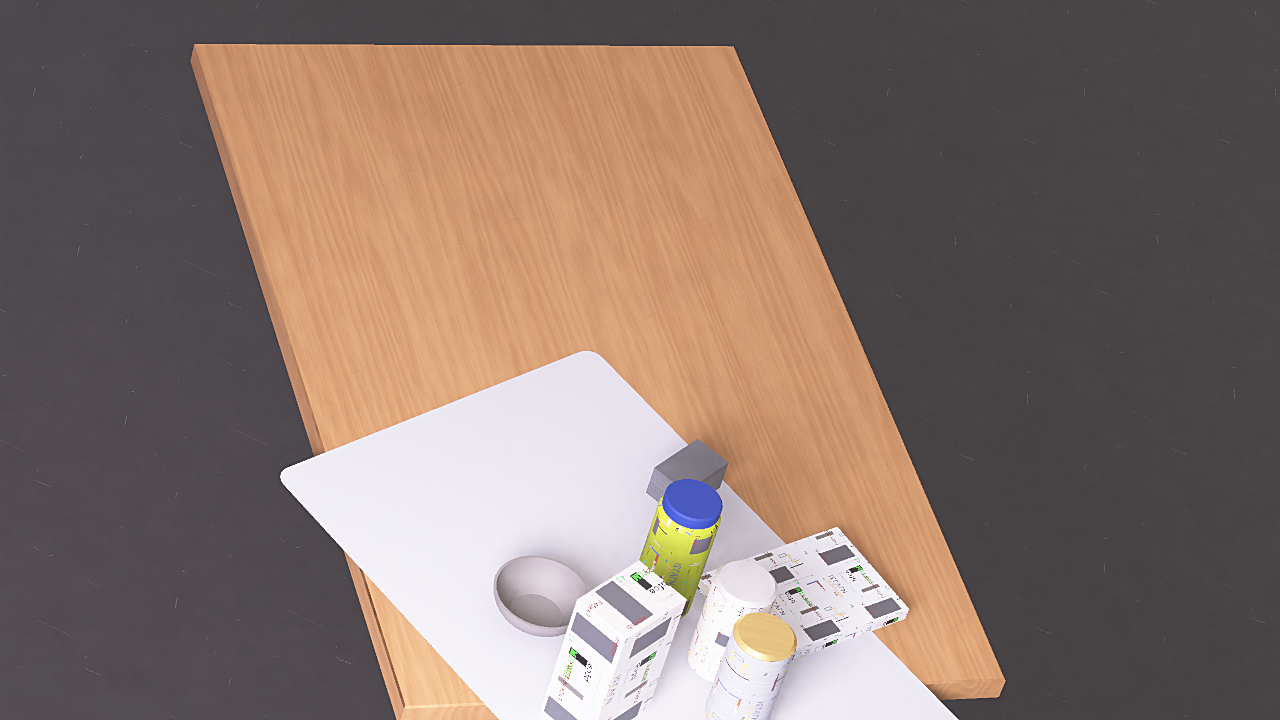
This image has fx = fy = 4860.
Query: i need the depth for pixel [548, 597]
(Unit: meters)
Result: 4.97 metres.
Query: Estimate depth: the box @ [615, 648]. (Unit: meters)
Result: 4.75 metres.
Query: What depth would a depth sensor at the camera report for pixel [55, 223] (meters)?
Result: 6.58 metres.
